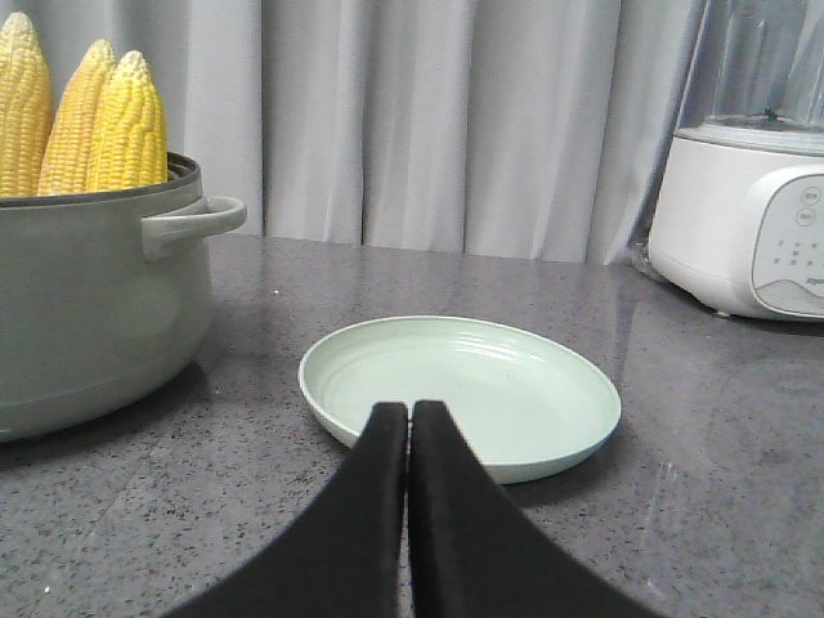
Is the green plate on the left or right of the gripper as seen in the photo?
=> right
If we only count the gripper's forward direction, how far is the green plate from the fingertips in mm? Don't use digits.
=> two hundred sixty-nine millimetres
